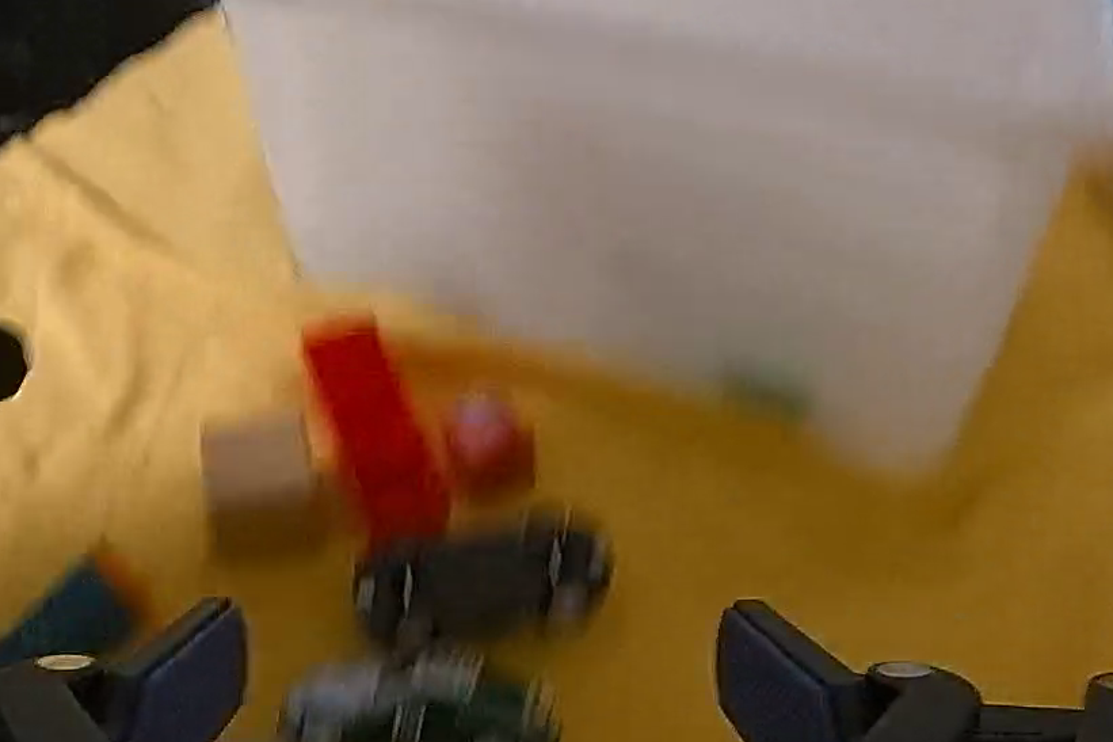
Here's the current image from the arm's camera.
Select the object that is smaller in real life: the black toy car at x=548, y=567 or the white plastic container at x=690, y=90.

the black toy car

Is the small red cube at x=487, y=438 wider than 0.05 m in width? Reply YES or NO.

NO

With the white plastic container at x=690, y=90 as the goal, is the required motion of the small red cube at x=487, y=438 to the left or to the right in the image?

right

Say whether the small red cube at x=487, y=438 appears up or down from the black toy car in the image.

up

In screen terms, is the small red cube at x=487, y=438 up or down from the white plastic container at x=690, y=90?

down

